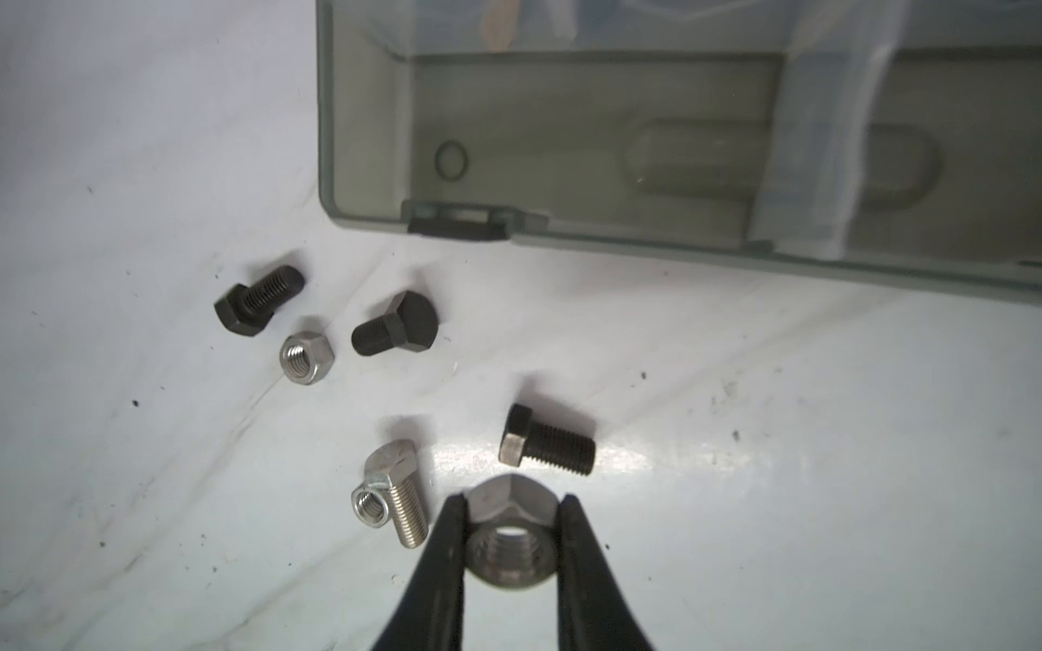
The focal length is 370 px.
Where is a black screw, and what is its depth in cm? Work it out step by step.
Pixel: (540, 441)
Endpoints: (504, 431), (594, 457)
Span in pixels = √((594 - 504)² + (457 - 431)²) = 94 px
True span ≈ 3.9 cm
Depth = focal length · true span / span in pixels = 370 · 3.9 / 94 = 15.4 cm
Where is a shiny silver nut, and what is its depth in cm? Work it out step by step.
Pixel: (305, 356)
Endpoints: (282, 369), (330, 345)
Span in pixels = √((330 - 282)² + (369 - 345)²) = 54 px
True span ≈ 2.7 cm
Depth = focal length · true span / span in pixels = 370 · 2.7 / 54 = 18.5 cm
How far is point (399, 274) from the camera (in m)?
0.177
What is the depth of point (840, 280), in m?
0.129
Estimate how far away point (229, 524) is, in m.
0.246
